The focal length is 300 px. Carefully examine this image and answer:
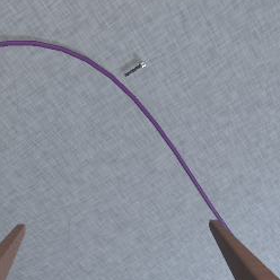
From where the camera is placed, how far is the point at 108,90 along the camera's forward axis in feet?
0.785

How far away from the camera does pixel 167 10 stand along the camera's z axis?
0.222 metres

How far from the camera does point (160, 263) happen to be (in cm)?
33.5

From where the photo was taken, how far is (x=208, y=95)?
0.856 feet

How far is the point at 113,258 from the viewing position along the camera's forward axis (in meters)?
0.318

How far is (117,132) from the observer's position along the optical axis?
0.257m
